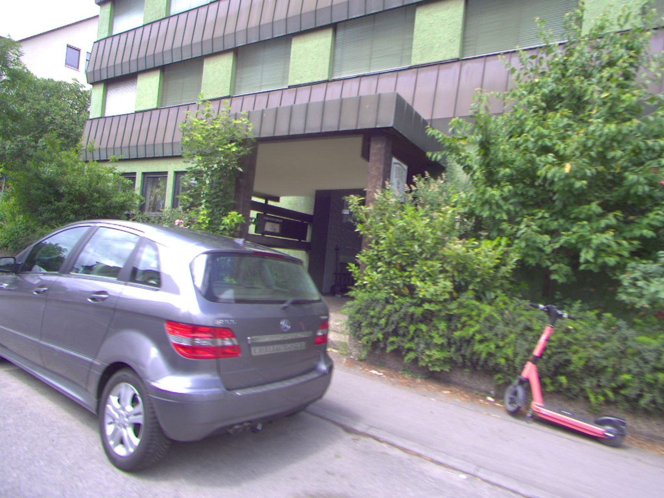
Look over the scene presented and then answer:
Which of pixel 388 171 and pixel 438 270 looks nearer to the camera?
pixel 438 270

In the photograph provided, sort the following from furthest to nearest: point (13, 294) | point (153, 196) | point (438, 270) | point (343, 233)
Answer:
point (153, 196), point (343, 233), point (438, 270), point (13, 294)

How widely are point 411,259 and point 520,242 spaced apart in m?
1.78

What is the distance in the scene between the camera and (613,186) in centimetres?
620

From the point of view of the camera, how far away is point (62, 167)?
35.7 ft

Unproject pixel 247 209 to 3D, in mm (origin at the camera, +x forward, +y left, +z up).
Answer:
(8055, 1642, 727)

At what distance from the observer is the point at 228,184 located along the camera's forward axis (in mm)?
8316

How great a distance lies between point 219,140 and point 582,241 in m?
5.88

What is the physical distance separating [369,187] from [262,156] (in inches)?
96.1

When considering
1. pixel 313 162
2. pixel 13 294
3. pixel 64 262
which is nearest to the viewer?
pixel 64 262

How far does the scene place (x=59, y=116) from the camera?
25.0 meters

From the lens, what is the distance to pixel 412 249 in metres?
5.59

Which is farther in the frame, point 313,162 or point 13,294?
point 313,162

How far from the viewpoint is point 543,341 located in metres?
4.23

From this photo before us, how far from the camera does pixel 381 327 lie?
5586 mm

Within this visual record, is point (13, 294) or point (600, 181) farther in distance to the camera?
point (600, 181)

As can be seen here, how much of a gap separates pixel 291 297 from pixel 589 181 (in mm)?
4137

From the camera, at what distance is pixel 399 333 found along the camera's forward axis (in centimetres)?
552

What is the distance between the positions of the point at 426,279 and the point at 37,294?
4199mm

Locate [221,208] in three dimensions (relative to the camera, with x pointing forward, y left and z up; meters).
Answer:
(8.00, 2.11, 0.74)

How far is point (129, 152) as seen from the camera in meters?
14.2

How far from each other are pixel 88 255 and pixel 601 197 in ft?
20.1

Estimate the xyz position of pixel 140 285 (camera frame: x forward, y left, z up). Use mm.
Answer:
(2887, 1326, -243)
